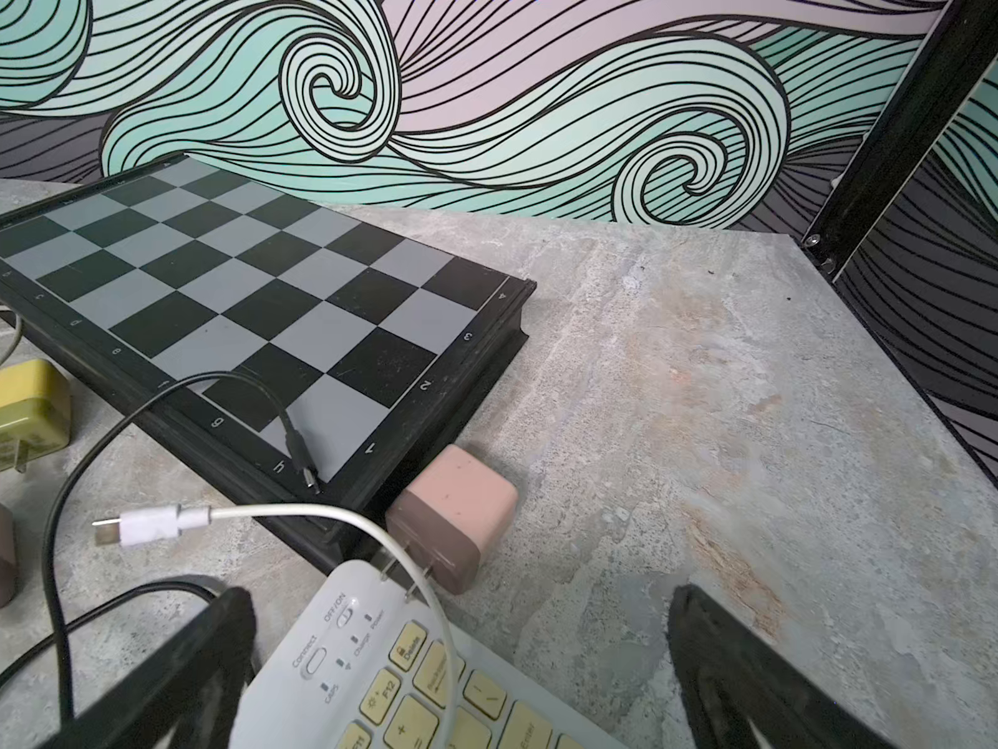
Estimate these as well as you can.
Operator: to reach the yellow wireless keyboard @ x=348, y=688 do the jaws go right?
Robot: Nope.
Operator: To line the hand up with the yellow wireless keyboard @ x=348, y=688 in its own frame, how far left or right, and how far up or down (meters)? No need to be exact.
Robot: Move 0.04 m to the left and 0.08 m down.
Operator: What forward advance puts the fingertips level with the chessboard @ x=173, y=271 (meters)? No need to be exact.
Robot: Roughly 0.19 m.
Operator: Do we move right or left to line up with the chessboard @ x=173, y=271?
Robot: Going by the photo, left.
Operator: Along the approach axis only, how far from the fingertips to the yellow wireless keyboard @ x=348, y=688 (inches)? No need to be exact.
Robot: 1 in ahead.
